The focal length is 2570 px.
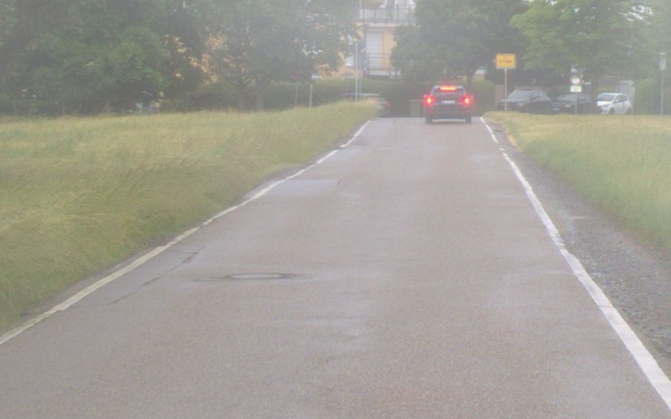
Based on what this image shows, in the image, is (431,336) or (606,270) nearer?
(431,336)

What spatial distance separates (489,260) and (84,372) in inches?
389

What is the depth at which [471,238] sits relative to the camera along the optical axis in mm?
27182

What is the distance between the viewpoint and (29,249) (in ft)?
64.2

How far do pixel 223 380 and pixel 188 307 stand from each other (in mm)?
5204

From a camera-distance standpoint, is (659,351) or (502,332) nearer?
(659,351)

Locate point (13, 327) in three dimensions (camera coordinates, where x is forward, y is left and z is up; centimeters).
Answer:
(1874, 232, -85)

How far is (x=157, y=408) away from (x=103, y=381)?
4.85ft

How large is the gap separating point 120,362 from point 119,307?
13.9ft

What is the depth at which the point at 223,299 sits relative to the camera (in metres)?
20.0

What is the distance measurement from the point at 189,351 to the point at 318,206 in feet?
57.5

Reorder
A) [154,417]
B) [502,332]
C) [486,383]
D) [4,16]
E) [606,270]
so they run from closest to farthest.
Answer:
[154,417] → [486,383] → [502,332] → [606,270] → [4,16]

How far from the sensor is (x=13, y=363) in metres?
15.6

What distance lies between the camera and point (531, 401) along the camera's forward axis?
1310 centimetres

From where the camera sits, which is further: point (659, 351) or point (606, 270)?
point (606, 270)

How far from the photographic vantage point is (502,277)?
2220cm

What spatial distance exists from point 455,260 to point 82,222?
3511 millimetres

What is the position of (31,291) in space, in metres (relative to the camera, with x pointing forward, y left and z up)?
(21.55, 2.52, -0.67)

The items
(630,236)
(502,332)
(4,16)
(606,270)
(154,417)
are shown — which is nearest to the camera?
(154,417)

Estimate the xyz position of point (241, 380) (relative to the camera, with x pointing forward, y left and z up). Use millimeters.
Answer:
(14230, 519, -936)

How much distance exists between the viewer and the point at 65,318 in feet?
62.8

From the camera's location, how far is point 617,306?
62.8 ft

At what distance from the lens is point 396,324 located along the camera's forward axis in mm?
17676
